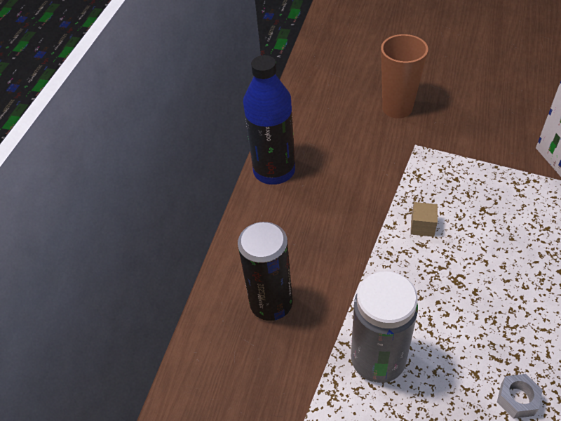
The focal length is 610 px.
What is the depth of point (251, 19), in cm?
148.6
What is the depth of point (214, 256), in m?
0.80
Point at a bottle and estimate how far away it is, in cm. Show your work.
Pixel: (269, 123)
Opposite edges: (246, 121), (292, 118)
Apparent size = √((292 − 246)² + (121 − 118)²) = 46 px
Physical size ≈ 6.1 cm
Depth = focal length × physical size / apparent size = 610 × 6.1 / 46 = 80.9 cm
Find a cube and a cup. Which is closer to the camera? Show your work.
Cube: pixel (423, 219), depth ≈ 77.4 cm
Cup: pixel (401, 73), depth ≈ 86.4 cm
Comparison: 77.4 < 86.4
Closer to the camera: cube
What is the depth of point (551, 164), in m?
0.86
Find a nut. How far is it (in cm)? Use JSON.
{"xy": [526, 387], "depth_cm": 64.9}
